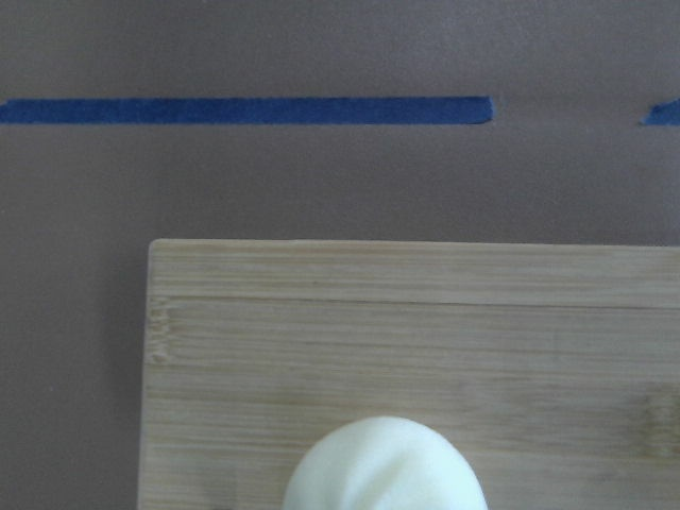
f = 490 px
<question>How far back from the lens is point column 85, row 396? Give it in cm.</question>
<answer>18.3 centimeters</answer>
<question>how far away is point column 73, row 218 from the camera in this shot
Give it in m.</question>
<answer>0.187 meters</answer>
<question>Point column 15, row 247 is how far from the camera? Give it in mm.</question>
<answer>188 millimeters</answer>
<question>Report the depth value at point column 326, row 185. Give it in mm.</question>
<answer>180 millimeters</answer>
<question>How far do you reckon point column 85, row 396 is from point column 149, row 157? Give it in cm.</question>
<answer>9.3 centimeters</answer>
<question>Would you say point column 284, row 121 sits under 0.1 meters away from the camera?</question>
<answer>No</answer>
